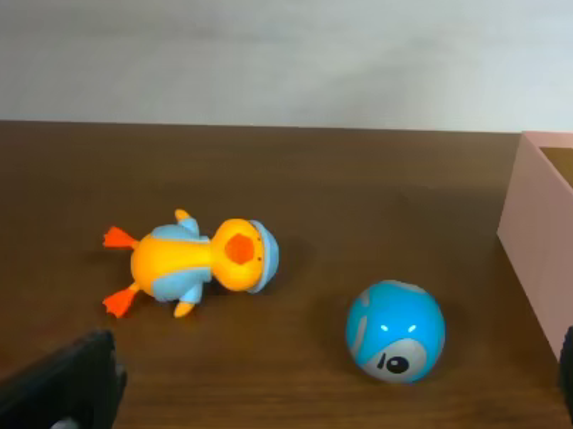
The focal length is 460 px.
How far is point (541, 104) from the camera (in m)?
0.612
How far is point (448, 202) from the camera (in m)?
0.470
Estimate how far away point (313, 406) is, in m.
0.268
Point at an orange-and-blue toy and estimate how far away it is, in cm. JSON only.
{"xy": [181, 259], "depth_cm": 31.2}
